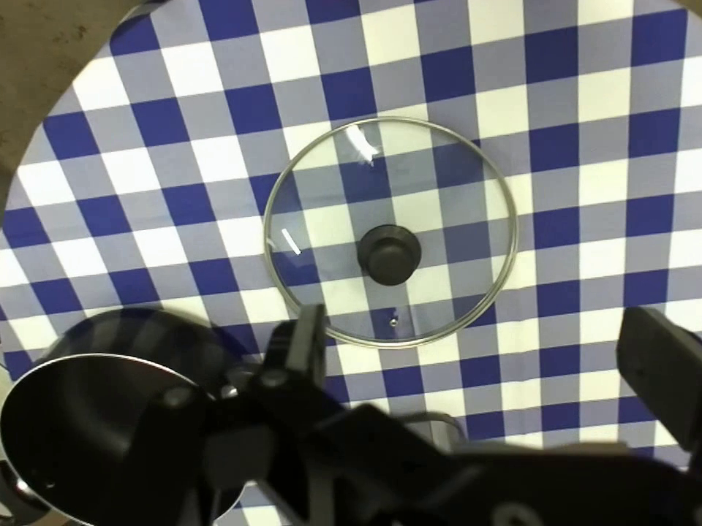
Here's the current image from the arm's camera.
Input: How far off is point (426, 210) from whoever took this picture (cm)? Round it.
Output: around 51 cm
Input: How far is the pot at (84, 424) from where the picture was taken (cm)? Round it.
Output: around 62 cm
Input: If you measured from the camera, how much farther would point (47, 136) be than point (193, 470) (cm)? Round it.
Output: around 41 cm
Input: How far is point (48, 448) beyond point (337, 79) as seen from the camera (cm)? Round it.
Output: around 12 cm
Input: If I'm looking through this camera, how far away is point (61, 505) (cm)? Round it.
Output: around 58 cm
